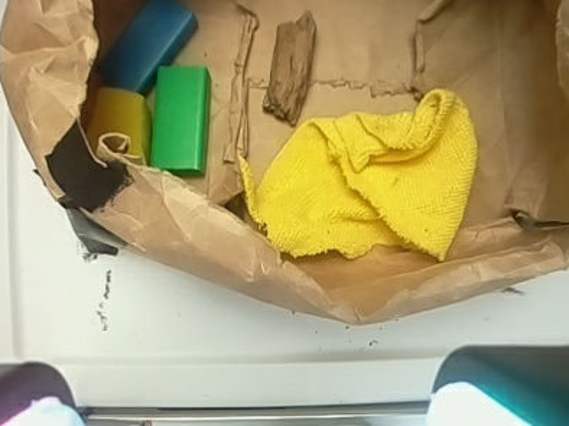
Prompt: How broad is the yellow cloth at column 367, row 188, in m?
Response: 0.08 m

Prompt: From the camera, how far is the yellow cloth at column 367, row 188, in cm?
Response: 25 cm

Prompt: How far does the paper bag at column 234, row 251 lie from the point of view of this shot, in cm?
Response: 15 cm

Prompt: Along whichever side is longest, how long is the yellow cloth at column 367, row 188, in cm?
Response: 12 cm

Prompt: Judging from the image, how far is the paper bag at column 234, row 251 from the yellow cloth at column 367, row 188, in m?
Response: 0.13 m

